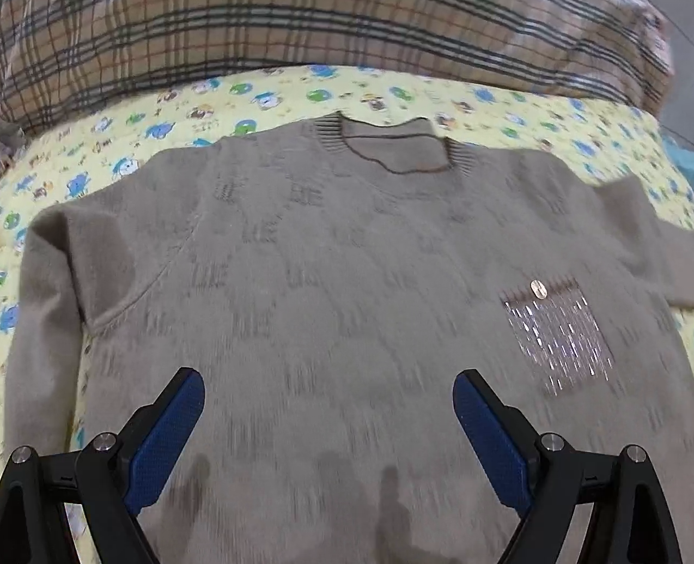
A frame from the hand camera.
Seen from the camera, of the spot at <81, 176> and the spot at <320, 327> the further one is the spot at <81, 176>.
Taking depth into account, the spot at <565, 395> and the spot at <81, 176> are 47.6 cm apart.
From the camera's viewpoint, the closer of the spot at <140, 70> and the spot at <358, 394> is the spot at <358, 394>.
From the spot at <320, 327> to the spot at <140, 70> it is 39.6 cm.
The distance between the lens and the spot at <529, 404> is 19.4 cm.
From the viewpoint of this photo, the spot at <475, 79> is 40.5 cm away.
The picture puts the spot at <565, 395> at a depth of 18.6 cm.
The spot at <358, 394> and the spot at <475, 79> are 46.1 cm apart.
